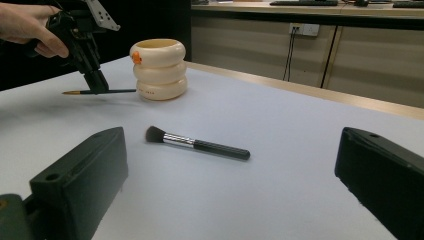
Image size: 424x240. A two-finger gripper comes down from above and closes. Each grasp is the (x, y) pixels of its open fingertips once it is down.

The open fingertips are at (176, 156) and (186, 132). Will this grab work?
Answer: Yes

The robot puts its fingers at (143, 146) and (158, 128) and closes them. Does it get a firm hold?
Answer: No

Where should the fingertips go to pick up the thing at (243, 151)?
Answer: [[186, 154], [197, 138]]

